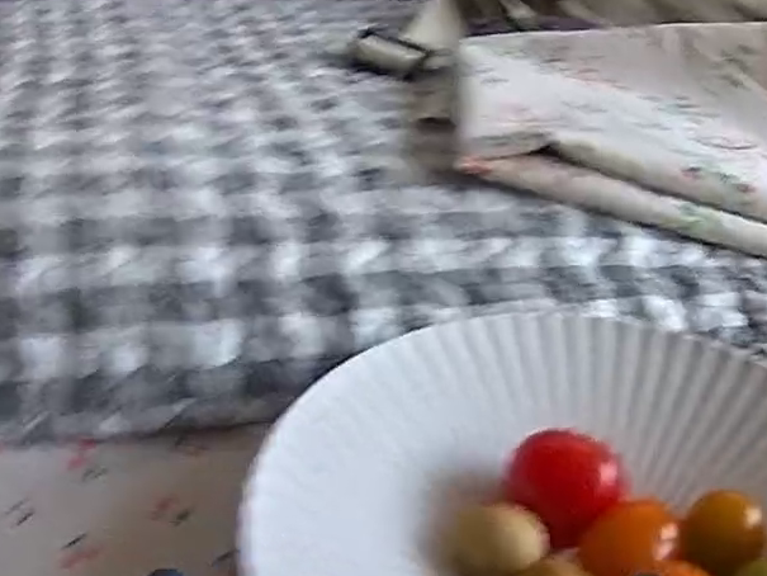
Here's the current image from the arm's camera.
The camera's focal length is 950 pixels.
The red tomato at <562, 478> is the target. Which way does the white ribbed plate at <407, 433> have to move in the image to reach it, right or left?
A) left
B) right
B) right

Please say whether the red tomato at <562, 478> is too wide for gripper fingers that open to 0.72 inches.
A) Yes
B) No
A) Yes

